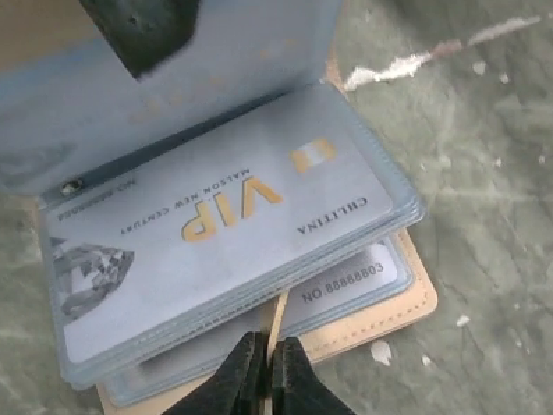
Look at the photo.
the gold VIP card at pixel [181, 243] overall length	89 millimeters.
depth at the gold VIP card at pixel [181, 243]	135 millimeters.
